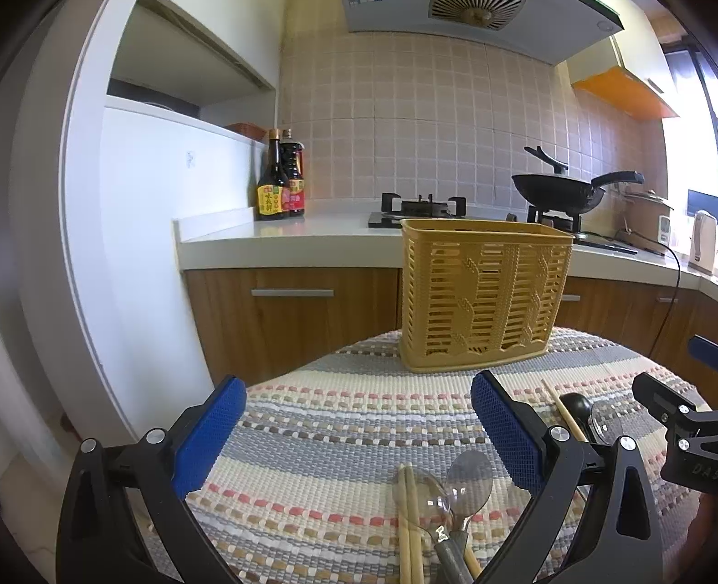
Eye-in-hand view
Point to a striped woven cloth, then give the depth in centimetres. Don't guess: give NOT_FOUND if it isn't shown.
<337, 420>, 22.1 cm
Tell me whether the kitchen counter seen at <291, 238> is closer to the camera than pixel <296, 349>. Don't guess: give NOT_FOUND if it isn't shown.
yes
